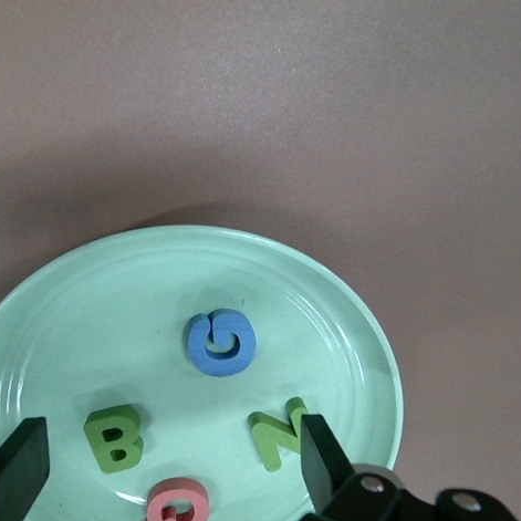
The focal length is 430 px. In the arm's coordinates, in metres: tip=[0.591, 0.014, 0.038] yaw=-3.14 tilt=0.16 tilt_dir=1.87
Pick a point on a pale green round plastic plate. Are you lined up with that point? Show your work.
Pale green round plastic plate: at (83, 340)
Spot straight below the gripper: (174, 369)
Offset right in the image ≈ -0.041 m
Offset up in the image ≈ 0.017 m
Image right, in the arm's axes = (cos(yaw), sin(yaw)) = (cos(-3.14), sin(-3.14)) = (-1.000, -0.002)
Image up, in the arm's axes = (-sin(yaw), cos(yaw)) = (0.002, -1.000)
Move = offset right · image right + offset up · image up = -0.041 · (-1.000, -0.002) + 0.017 · (0.002, -1.000) = (0.041, -0.017) m
Target = tip + move = (0.591, 0.014) + (0.041, -0.017) = (0.632, -0.003) m
Length of the move = √(0.041² + (-0.017)²) = 0.044 m
Lined up (within 0.02 m)? 0.044 ≥ 0.02, so no
